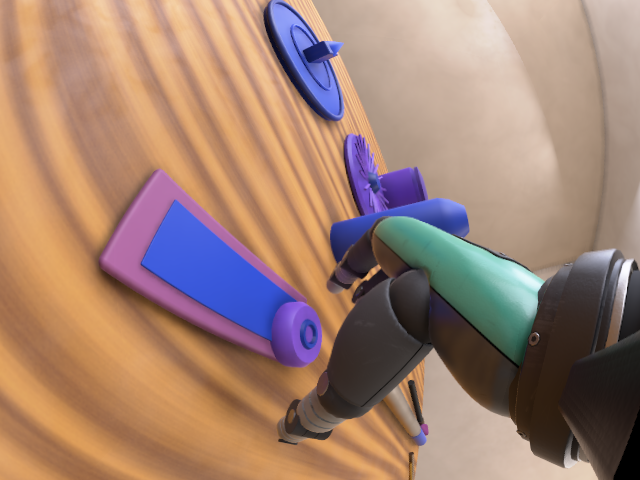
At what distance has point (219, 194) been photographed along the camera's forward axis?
18.6 centimetres

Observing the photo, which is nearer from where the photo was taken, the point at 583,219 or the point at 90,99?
the point at 90,99

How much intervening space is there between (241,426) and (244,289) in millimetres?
102

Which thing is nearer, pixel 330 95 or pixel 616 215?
pixel 330 95

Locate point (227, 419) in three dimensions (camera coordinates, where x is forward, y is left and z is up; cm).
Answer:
(14.1, 6.2, -12.1)

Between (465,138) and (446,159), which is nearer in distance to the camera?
(465,138)

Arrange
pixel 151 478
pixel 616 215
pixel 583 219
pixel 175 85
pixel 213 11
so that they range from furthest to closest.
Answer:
pixel 583 219
pixel 616 215
pixel 213 11
pixel 175 85
pixel 151 478

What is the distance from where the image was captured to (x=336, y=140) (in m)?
0.472

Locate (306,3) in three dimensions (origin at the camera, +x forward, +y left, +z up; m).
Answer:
(0.571, 0.041, 0.721)

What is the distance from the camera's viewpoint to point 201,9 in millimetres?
182

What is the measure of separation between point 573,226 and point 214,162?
2.415 meters

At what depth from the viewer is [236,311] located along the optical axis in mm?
164

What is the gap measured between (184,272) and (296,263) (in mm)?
140

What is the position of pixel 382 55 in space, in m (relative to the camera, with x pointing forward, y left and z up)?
(1.200, -0.352, 1.040)

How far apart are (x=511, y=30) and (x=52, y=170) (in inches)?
72.56

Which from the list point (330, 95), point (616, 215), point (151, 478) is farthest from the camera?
point (616, 215)

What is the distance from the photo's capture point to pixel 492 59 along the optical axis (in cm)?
101.3

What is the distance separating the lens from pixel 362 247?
0.176 m

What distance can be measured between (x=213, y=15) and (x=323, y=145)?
0.258 m

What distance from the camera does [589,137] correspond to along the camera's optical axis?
99.9 cm

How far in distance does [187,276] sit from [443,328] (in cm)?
13.0

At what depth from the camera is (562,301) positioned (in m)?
0.042

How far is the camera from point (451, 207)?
0.288 meters
